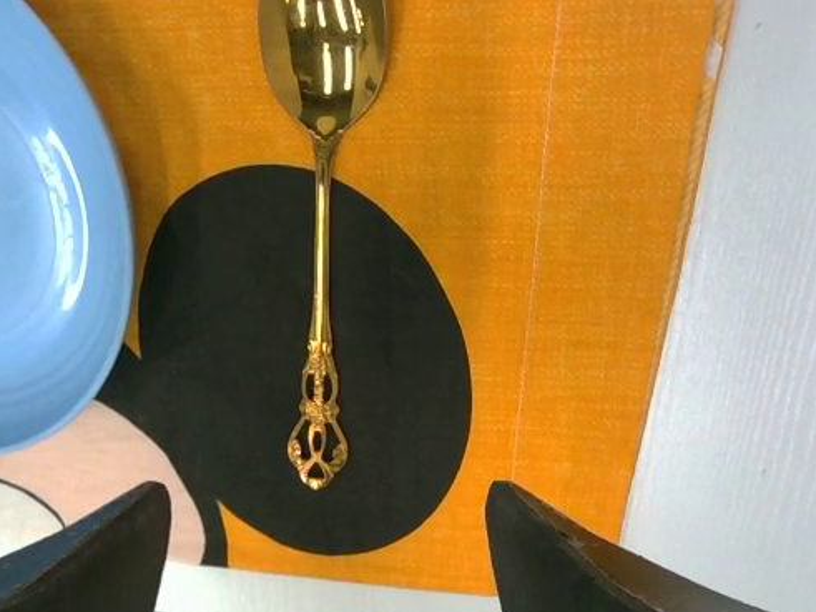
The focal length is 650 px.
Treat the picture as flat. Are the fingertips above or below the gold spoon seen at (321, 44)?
Below
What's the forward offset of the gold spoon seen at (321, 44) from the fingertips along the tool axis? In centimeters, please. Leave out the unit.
13.9
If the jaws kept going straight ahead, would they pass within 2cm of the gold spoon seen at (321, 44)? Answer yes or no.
No
